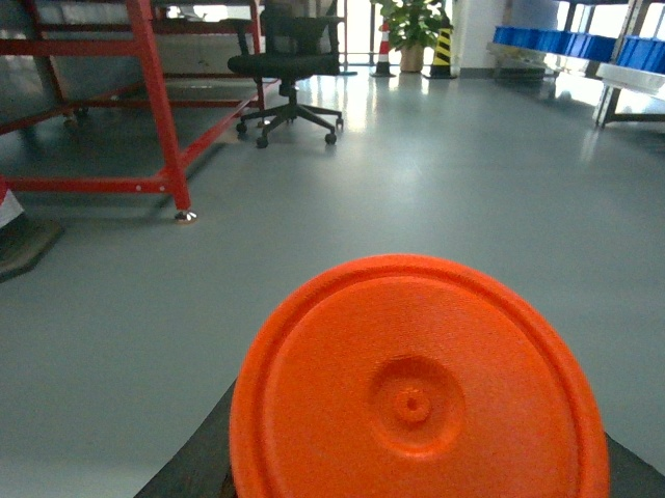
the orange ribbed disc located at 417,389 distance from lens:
6.5 centimeters.
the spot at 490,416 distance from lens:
6.4 centimeters.
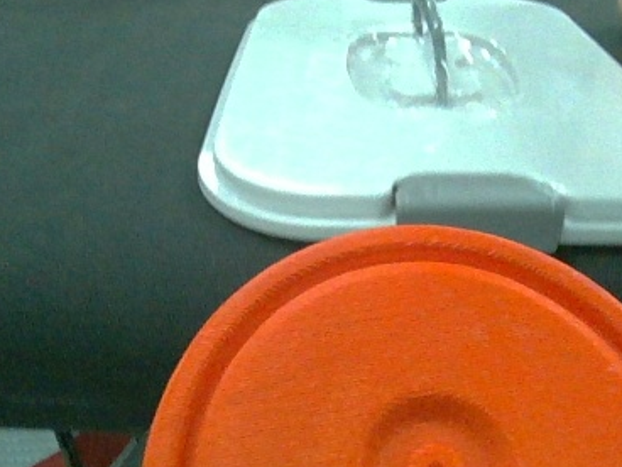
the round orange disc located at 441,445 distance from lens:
6.4 centimeters.
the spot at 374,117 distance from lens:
35.2 centimeters.
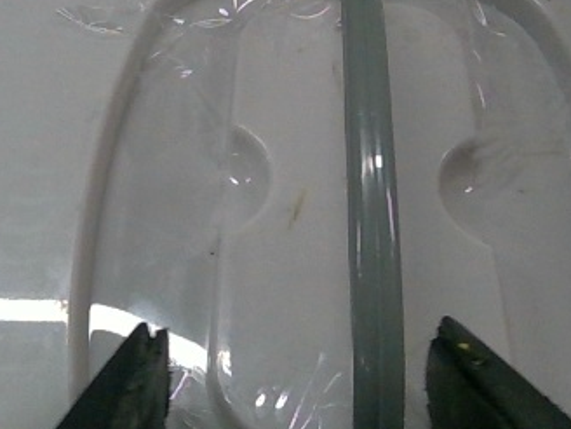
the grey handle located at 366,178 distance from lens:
11.6 centimeters.
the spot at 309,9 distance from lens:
14.0 centimeters.
